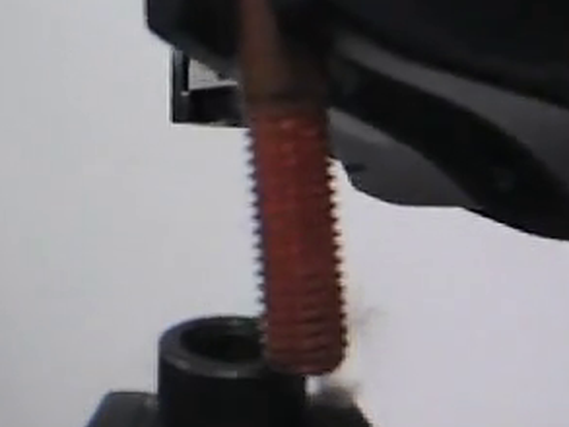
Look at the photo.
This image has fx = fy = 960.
What depth does the camera see the spot at x=239, y=41 at?
About 9.3 cm.
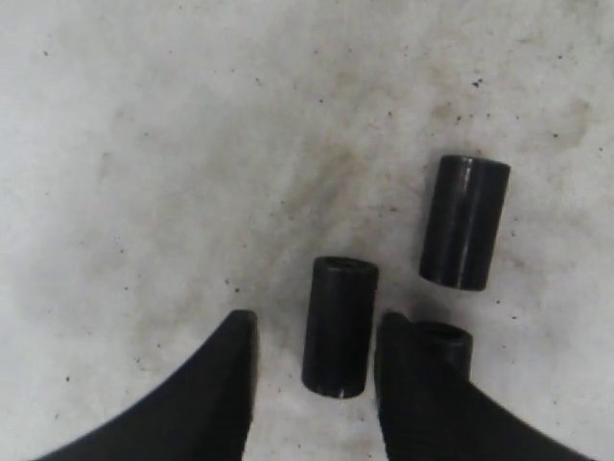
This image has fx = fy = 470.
What depth does the camera see the spot at x=184, y=102 at?
About 12.9 cm.
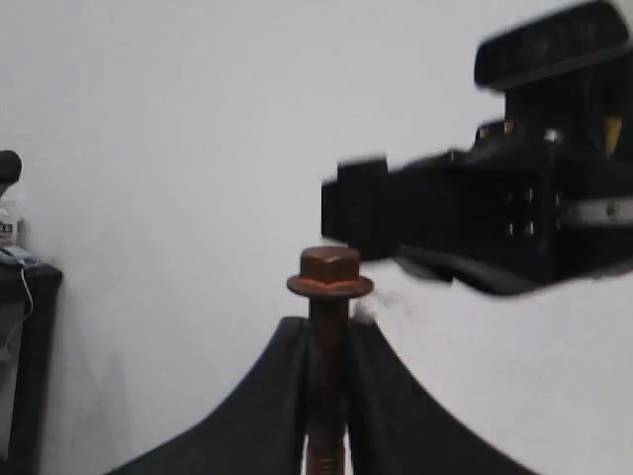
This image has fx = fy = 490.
What depth does the camera see the spot at x=159, y=412 at?
About 68.4 cm.
